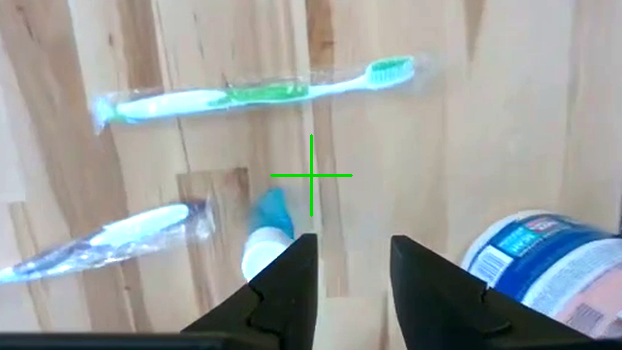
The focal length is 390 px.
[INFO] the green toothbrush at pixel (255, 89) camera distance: 24.8 cm
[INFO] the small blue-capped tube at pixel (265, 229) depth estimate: 18.8 cm
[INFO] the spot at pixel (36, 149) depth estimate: 23.6 cm
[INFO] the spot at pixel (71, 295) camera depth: 24.9 cm
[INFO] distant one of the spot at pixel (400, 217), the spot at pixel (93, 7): the spot at pixel (400, 217)
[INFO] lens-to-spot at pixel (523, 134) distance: 27.8 cm
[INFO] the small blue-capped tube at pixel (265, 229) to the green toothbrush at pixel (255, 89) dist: 10.0 cm
